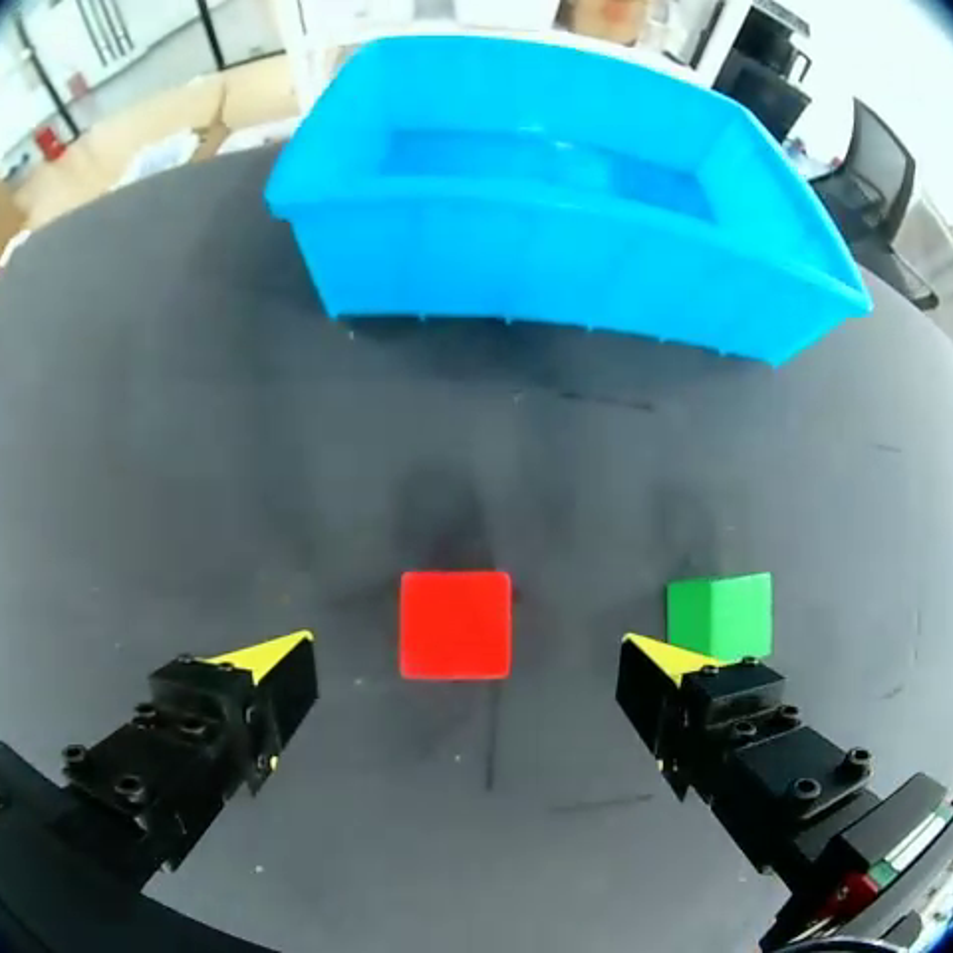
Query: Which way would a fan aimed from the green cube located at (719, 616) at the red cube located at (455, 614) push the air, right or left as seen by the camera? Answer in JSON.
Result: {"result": "left"}
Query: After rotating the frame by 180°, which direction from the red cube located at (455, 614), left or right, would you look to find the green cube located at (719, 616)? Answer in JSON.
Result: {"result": "left"}
